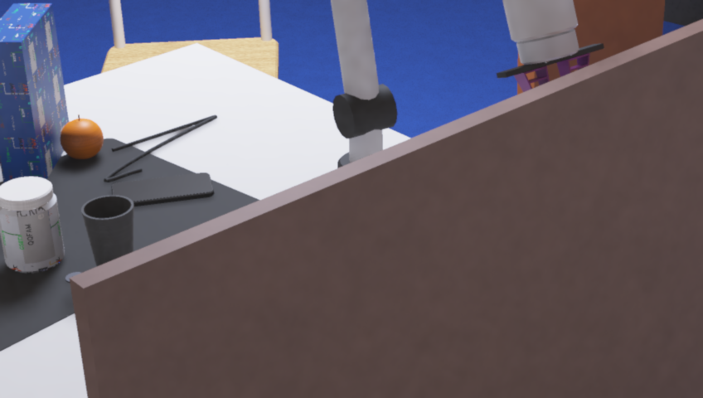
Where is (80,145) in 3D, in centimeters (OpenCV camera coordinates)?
(-40.0, -7.9, 203.4)

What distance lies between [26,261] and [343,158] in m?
0.473

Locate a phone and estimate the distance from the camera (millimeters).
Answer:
[166, 189], 1952 millimeters

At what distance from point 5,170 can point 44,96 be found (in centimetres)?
12.1

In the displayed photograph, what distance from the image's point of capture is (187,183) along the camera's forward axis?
6.449 ft

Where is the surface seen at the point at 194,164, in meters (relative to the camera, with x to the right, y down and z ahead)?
(-0.233, -0.051, 2.042)

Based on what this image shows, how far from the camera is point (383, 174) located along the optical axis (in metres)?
1.149

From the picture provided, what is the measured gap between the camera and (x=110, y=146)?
210.6 centimetres

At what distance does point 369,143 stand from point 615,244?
1.886 ft

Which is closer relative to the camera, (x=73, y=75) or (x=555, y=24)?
(x=555, y=24)

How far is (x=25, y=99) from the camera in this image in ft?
6.343

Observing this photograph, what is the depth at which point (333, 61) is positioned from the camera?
464.5 centimetres

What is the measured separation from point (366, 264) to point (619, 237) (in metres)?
0.358

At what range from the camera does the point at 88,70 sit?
4.651 meters

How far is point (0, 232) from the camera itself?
1.764 metres

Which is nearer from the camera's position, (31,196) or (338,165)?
(31,196)

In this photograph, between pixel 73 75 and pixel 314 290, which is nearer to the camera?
pixel 314 290

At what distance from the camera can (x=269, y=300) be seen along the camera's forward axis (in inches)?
43.71
